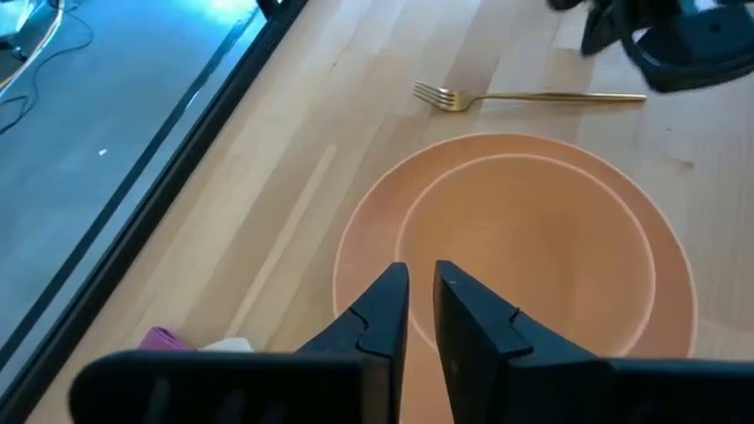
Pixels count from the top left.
Prompt: Where is the gold fork at (531, 97) left-right relative to the gripper fingers, and how far, in cm? Use signs: + is right.
Response: +13.8

Prompt: Based on the wrist camera, what up or down move of the end effector aligns it with the gold fork at (531, 97), in cm? Positive means up.
Response: +3.8

Prompt: How far must the jaws travel forward to reach the level of the gold fork at (531, 97), in cm?
Response: 29.7

